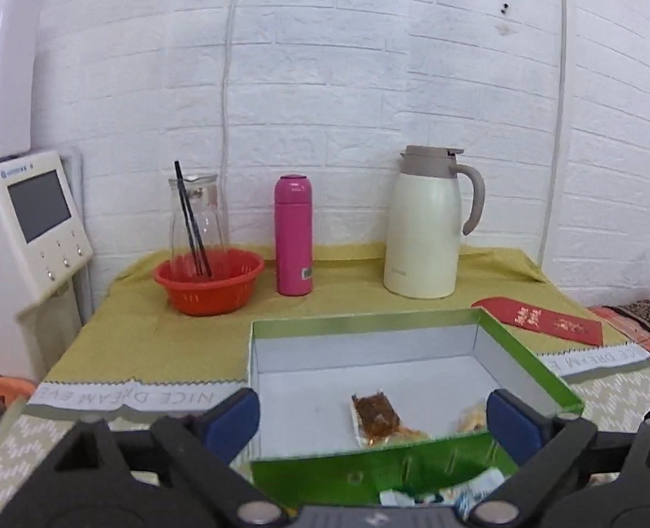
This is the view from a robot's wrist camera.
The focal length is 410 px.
How far is the point at (362, 198) from where the picture was taken (cm)? Return JSON. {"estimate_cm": 75.1}
How far back from the lens is the point at (339, 106) (cm)? Return JSON. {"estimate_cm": 69.5}
The point at (213, 151) closer than 90 centimeters to the lens? Return JSON. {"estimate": true}
What's the 3D distance the point at (298, 13) to the point at (362, 198) (cm)? Return JSON. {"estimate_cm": 37.4}
